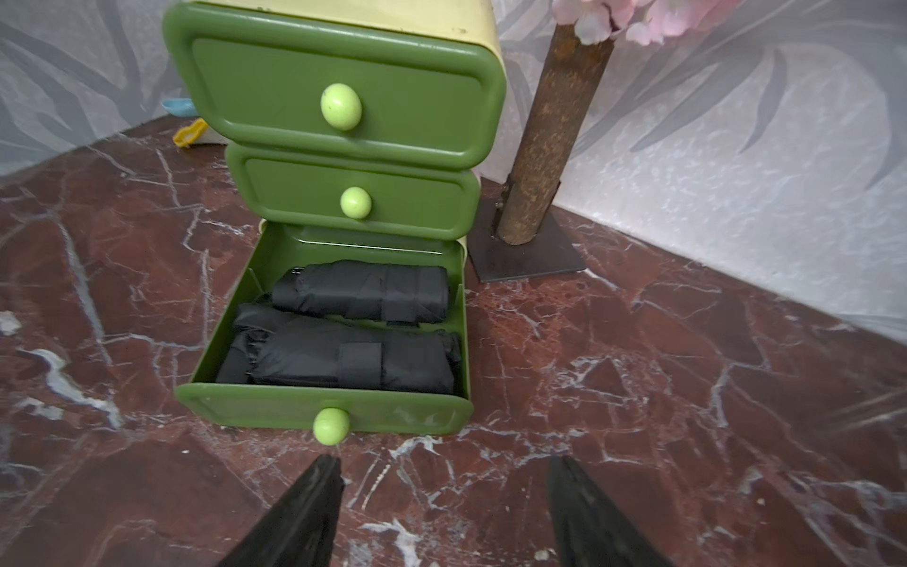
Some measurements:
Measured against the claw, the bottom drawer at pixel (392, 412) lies left.
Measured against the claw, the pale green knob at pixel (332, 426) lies left.
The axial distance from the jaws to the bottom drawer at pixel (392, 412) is 10.1 centimeters.
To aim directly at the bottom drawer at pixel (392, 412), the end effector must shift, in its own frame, down.
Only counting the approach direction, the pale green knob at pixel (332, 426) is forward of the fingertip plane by 9.0 centimeters.
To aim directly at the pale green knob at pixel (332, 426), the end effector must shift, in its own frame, down.
